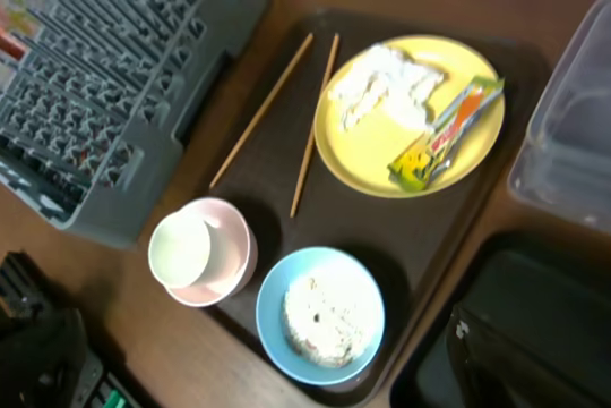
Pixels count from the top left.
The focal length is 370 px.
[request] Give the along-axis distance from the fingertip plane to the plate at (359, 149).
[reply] I'd say 326 millimetres.
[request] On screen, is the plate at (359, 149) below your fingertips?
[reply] No.
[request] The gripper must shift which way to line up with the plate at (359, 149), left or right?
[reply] Going by the photo, right.
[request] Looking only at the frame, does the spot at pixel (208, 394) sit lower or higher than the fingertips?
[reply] The spot at pixel (208, 394) is lower in the frame.
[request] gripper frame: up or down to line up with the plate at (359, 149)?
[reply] Shift down.
